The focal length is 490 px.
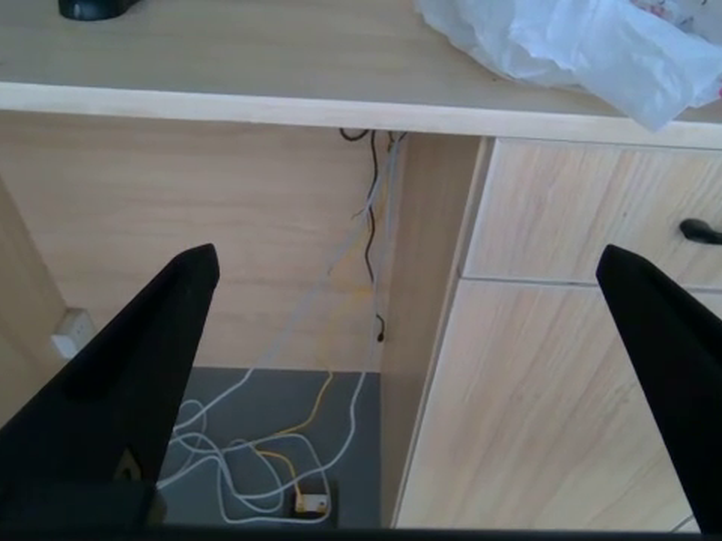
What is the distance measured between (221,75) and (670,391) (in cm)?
31.1

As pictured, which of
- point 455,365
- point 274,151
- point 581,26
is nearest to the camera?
point 581,26

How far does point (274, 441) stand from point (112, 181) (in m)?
0.665

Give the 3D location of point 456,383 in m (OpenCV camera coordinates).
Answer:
(0.106, 0.125, 0.534)

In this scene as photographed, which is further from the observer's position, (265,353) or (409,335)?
(265,353)

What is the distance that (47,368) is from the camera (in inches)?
42.72

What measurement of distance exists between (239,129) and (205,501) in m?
0.785

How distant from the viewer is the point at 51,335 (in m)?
1.084

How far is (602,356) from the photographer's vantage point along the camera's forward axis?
0.489 metres

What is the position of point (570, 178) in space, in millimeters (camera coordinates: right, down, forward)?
(158, -69, 364)

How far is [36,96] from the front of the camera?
302 mm

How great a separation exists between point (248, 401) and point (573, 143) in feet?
3.474

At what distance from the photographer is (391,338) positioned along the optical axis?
3.228ft

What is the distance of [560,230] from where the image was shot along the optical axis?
1.297 feet

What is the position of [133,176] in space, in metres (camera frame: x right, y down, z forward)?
(-0.422, -0.174, 0.925)

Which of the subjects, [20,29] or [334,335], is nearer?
[20,29]

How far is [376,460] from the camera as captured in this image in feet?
3.695

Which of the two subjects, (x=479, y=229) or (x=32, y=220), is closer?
(x=479, y=229)

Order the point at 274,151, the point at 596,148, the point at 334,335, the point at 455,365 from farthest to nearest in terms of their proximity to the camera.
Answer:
the point at 334,335
the point at 274,151
the point at 455,365
the point at 596,148

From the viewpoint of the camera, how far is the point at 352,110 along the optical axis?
1.019ft

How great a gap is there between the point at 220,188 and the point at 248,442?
598mm

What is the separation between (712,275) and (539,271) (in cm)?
15.1

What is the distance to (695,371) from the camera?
89 millimetres
